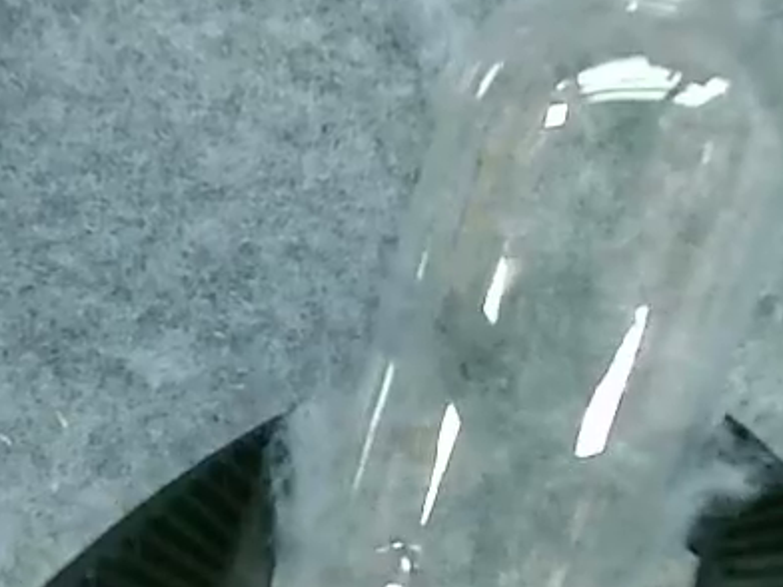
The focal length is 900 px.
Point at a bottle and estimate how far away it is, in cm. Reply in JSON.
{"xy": [596, 200], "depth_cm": 11.6}
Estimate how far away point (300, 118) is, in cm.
12.7
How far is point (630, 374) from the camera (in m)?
0.119
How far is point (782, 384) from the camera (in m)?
0.126
